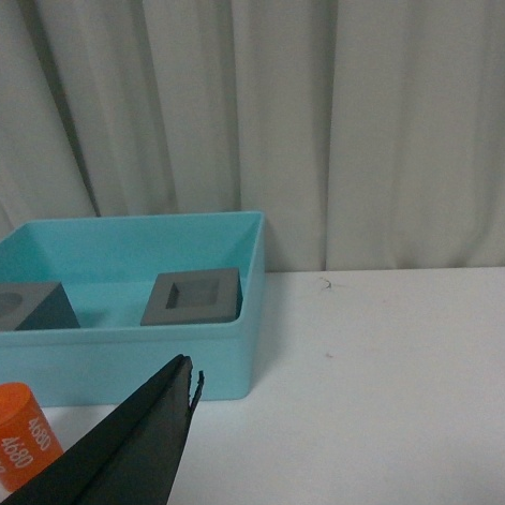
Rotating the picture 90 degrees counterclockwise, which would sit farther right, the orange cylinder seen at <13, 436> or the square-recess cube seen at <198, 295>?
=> The orange cylinder
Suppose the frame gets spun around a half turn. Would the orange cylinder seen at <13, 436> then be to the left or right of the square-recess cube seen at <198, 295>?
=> Right
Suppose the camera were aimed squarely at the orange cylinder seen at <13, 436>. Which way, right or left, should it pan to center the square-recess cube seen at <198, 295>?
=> Right
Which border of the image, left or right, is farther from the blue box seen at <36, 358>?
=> Right
